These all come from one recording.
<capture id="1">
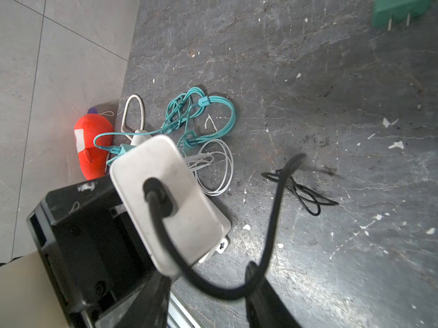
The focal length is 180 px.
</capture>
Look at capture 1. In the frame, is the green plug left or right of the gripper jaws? right
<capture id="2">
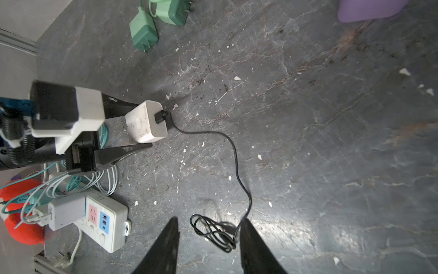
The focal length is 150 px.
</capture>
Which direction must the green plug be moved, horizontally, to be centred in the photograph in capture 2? right
